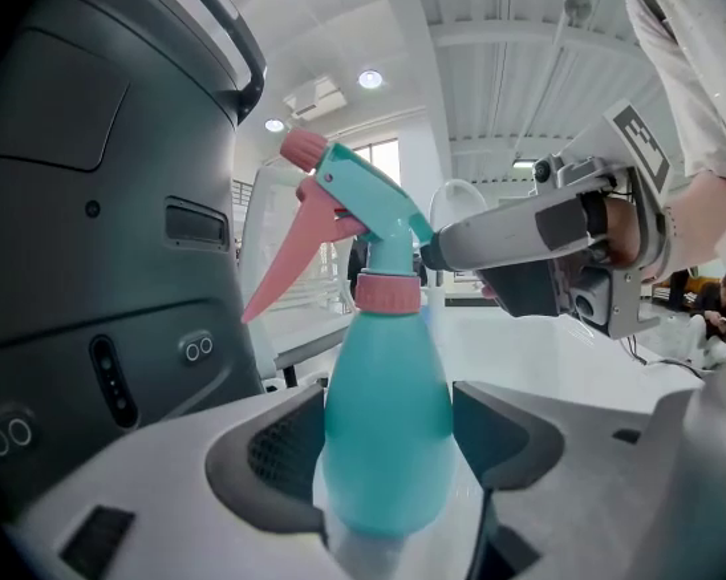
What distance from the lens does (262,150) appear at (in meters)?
4.654

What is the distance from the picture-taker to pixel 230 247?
309 millimetres

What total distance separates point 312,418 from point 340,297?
753mm

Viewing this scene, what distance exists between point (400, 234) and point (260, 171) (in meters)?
0.482

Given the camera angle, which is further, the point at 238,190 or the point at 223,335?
the point at 238,190

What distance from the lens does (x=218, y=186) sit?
0.874 feet

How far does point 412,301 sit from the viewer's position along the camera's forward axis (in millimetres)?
82

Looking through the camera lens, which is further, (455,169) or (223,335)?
(455,169)

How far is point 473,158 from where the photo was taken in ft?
9.408

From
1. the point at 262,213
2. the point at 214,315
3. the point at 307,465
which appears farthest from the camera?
the point at 262,213

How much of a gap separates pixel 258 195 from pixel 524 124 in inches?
134.37

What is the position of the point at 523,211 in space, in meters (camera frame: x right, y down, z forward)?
(0.068, -0.034, 0.067)

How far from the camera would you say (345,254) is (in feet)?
2.624

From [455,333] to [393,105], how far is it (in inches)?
213.33

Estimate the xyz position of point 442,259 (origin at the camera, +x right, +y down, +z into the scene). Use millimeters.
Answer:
(37, -15, 89)

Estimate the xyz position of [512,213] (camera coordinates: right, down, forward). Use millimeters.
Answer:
(63, -34, 69)

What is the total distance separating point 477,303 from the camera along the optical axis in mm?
1018

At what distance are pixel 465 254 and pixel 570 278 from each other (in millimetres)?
116

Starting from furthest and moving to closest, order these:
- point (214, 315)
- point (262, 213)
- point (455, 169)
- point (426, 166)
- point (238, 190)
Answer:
point (238, 190)
point (426, 166)
point (455, 169)
point (262, 213)
point (214, 315)

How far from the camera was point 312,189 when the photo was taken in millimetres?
98

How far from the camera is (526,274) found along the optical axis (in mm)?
122

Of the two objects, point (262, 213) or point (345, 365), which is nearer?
point (345, 365)

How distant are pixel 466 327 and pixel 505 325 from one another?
0.338 ft
